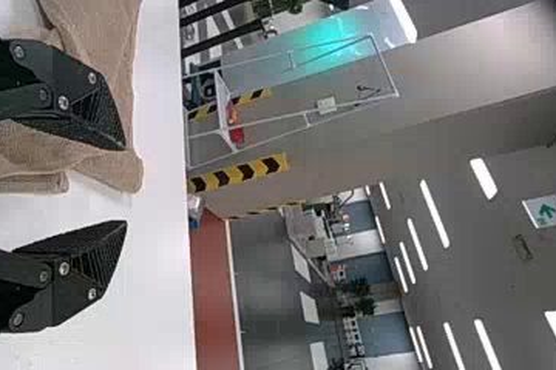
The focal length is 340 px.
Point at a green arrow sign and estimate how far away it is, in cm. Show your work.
Position in the image: (547, 211)
Endpoints: (542, 196), (548, 225)
Size in pixels = √((548 − 542)² + (225 − 196)²) = 30 px
Actual size ≈ 21.7 cm
Distance from the camera = focal length × actual size ÷ size in pixels = 340 × 21.7 ÷ 30 = 245.9 cm
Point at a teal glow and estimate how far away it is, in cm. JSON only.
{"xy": [331, 36], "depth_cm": 264.5}
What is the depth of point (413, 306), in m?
10.707
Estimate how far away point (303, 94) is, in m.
2.491
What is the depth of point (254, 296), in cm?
361.8
